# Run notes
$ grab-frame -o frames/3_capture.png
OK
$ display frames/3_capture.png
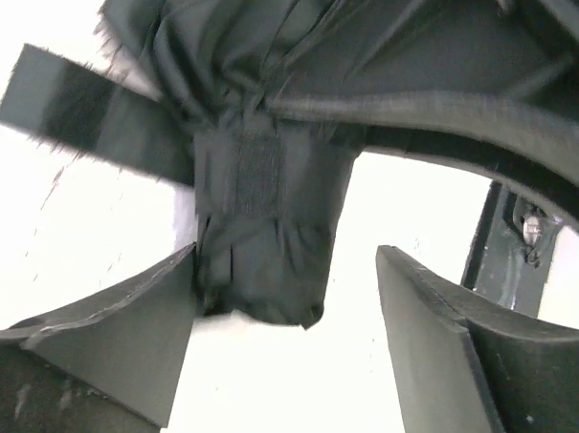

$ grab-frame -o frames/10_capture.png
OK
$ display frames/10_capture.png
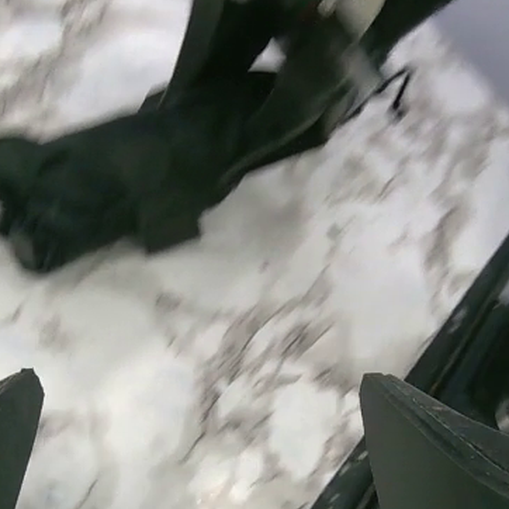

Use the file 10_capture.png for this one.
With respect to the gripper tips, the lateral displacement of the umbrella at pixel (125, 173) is 0.037 m to the left.
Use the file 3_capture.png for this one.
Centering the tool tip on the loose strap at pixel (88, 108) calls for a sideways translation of 0.071 m to the left.
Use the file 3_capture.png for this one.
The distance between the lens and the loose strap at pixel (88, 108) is 0.131 m.
